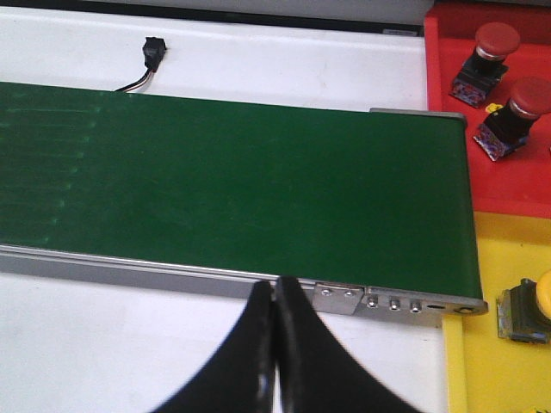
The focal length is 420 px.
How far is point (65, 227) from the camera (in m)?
0.312
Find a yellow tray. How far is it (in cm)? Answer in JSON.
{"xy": [498, 374], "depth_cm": 32.0}
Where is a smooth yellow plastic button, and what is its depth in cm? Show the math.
Pixel: (544, 284)
Edges: (543, 274), (543, 313)
Size in the image = 313 − 274 = 39 px
Real size ≈ 2.5 cm
Distance from the camera = focal length × real size ÷ size in the image = 420 × 2.5 ÷ 39 = 26.9 cm
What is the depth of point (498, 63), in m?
0.391
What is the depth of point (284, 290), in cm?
10.4
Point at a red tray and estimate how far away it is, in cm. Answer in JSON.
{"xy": [510, 185], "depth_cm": 39.5}
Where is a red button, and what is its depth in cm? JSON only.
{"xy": [498, 39], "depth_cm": 37.9}
